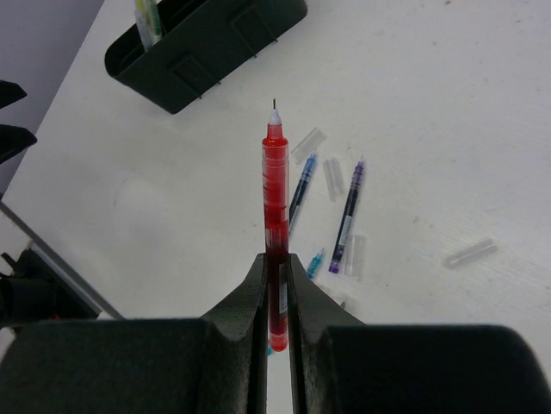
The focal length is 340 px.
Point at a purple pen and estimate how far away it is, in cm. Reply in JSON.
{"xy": [358, 172], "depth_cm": 34.6}
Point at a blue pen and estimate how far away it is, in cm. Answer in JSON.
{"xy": [311, 163], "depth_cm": 37.1}
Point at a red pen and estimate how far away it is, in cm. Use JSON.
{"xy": [274, 144], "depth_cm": 11.4}
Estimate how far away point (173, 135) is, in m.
0.47
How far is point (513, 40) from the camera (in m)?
0.32
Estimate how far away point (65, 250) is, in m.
0.51
